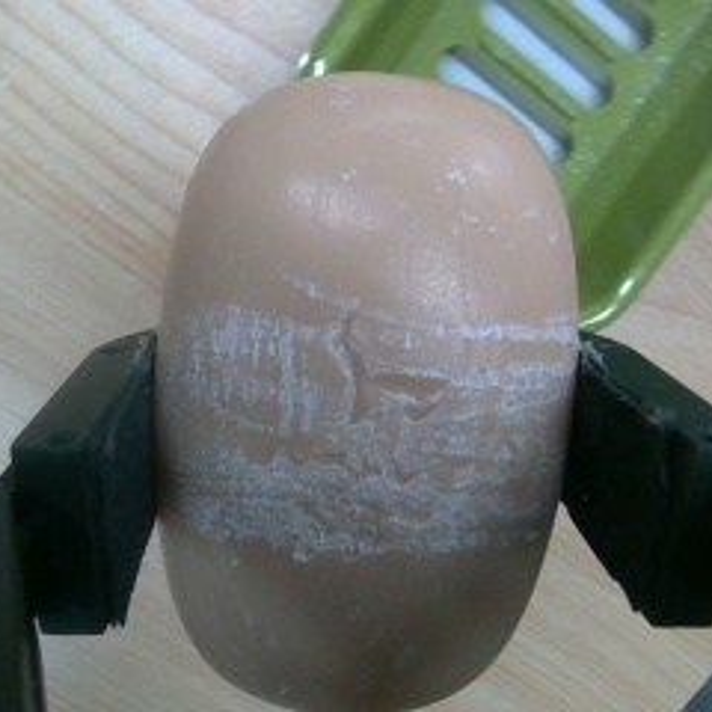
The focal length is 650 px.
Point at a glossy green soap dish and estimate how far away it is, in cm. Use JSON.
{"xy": [645, 81], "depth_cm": 17.2}
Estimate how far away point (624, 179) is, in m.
0.173
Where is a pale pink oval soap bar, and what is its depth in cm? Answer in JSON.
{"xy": [369, 321], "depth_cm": 7.1}
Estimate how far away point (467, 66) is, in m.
0.167
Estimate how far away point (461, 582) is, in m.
0.080
